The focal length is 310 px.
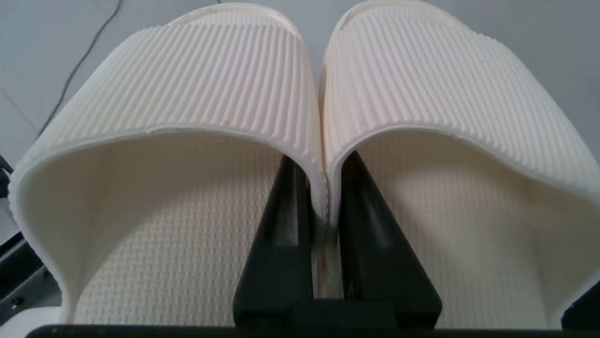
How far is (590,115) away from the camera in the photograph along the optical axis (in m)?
0.329

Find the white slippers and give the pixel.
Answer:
[225, 94]
